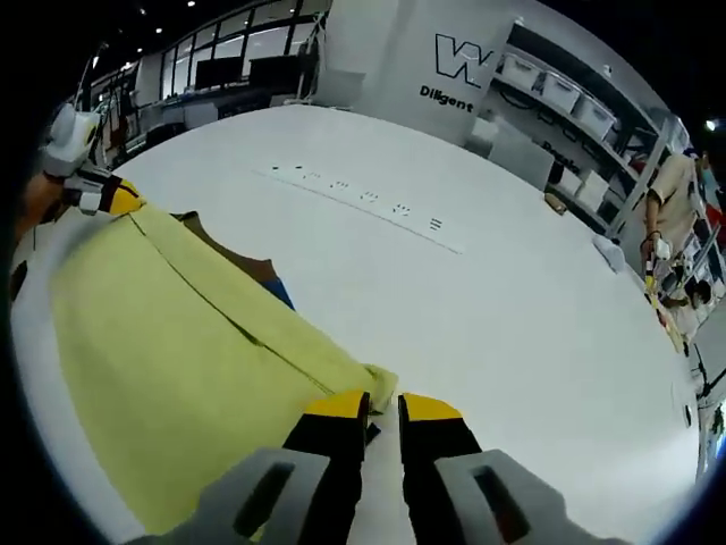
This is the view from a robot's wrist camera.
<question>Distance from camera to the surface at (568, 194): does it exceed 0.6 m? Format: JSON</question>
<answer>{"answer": true}</answer>
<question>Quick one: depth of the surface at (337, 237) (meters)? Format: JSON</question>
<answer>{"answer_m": 0.213}</answer>
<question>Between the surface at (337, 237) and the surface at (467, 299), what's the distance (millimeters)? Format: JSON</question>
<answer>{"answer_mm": 129}</answer>
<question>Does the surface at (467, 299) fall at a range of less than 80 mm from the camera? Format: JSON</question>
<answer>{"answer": false}</answer>
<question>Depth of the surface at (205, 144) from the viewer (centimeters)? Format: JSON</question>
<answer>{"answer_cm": 33.5}</answer>
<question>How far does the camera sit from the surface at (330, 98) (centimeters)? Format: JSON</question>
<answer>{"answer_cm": 160.2}</answer>
